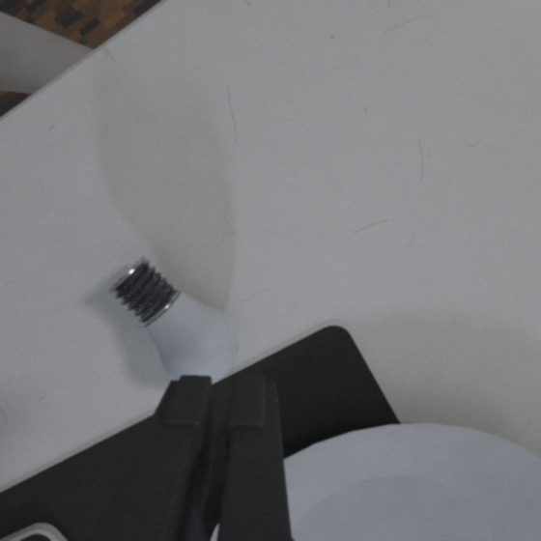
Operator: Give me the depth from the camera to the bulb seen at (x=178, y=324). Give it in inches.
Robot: About 8.4 in.
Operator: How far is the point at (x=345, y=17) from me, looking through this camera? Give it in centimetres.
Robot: It's 20.3 cm away.
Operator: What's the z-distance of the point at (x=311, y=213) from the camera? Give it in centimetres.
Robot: I'd estimate 23.3 cm.
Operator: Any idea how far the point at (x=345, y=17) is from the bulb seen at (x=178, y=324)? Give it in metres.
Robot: Around 0.163 m, point to point.
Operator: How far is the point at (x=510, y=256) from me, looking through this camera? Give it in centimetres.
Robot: It's about 24.3 cm away.
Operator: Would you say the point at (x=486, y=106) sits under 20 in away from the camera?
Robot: Yes
